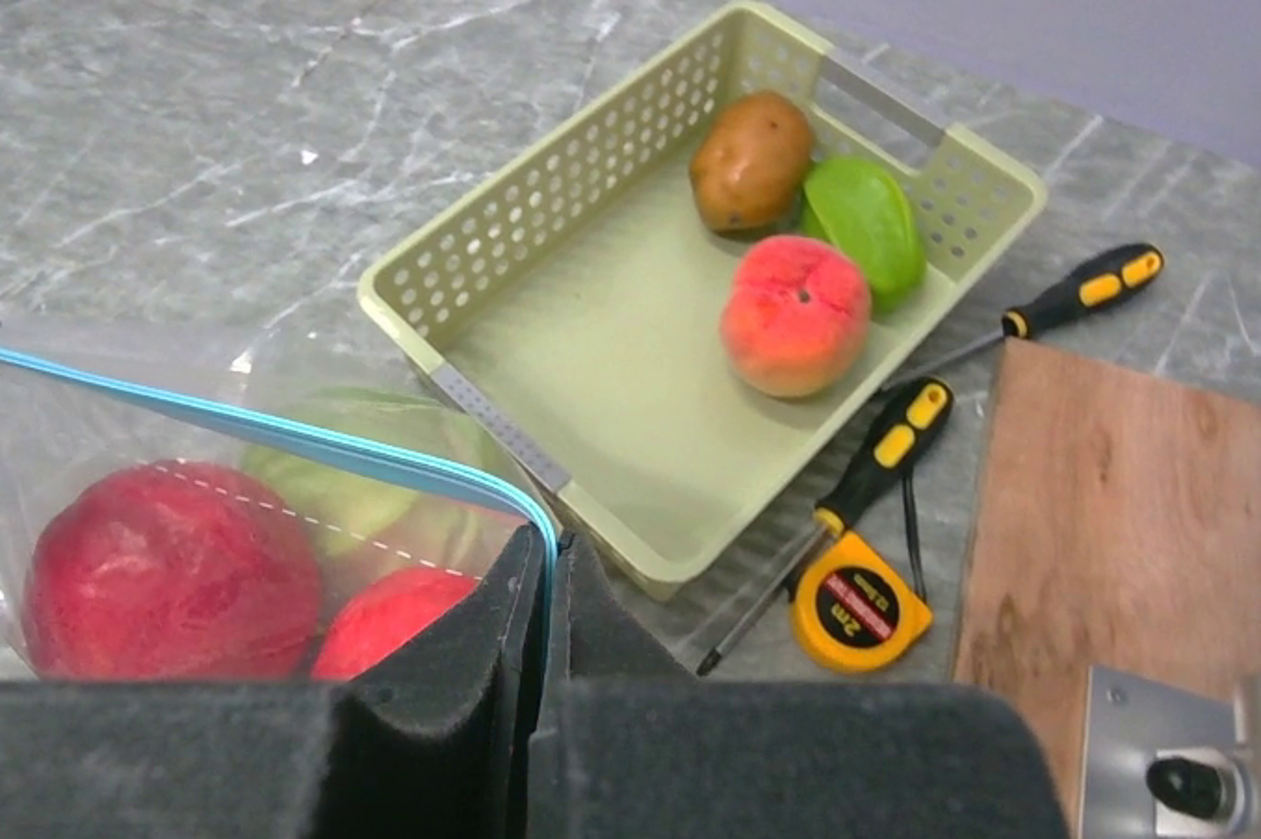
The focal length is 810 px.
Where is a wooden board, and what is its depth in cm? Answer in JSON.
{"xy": [1163, 548], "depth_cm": 39.8}
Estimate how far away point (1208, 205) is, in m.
0.51
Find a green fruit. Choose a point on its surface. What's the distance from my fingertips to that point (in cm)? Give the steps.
Where the fingertips would meet: at (553, 543), depth ≈ 14.9 cm
Green fruit: at (857, 214), depth ≈ 44.0 cm
Ahead = object depth - fingertip depth = 44.0 - 14.9 = 29.1 cm
Right of the fingertips ≈ 15.5 cm
Down from the fingertips ≈ -14.3 cm
Total distance = √(ahead² + right² + down²) = √(29.1² + 15.5² + (-14.3)²) = 35.9 cm
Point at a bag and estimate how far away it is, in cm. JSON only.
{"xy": [223, 511], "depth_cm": 22.6}
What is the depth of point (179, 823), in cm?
3.0
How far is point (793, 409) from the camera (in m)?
0.44
